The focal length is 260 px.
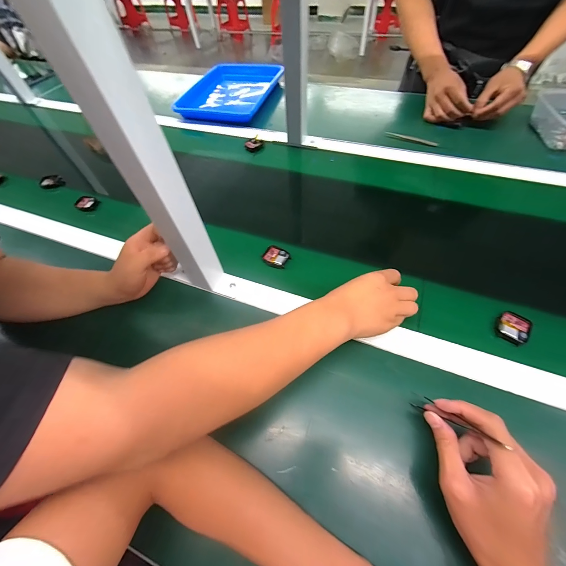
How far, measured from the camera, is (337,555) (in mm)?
239

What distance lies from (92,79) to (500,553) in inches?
18.93

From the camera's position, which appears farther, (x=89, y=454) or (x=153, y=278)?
(x=153, y=278)

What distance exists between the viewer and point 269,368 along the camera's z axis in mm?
250

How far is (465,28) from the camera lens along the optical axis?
64.8 centimetres

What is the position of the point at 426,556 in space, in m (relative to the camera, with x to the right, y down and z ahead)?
(0.141, 0.269, 0.265)

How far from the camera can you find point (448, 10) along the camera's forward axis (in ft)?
2.064

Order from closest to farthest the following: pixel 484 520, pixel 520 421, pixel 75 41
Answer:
pixel 75 41 < pixel 484 520 < pixel 520 421

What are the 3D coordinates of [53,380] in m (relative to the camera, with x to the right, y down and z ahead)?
(-0.153, 0.064, 0.175)

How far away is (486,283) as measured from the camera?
1551 mm

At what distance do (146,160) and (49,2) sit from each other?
0.106m

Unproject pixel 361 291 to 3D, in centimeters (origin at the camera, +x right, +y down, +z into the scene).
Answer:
(9.5, 1.0, 32.1)

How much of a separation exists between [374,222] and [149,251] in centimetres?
81.2

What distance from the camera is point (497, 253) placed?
58.20 inches

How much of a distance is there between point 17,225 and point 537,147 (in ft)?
3.390

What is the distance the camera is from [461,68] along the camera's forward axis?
67.9cm

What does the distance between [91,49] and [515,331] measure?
539 mm

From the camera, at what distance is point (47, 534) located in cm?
18.0

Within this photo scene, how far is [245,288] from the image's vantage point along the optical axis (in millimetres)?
437

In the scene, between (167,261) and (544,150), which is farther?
(544,150)

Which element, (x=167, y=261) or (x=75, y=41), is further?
(x=167, y=261)

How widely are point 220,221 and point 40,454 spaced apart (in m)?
0.614

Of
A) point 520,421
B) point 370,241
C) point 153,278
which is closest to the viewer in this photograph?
point 520,421
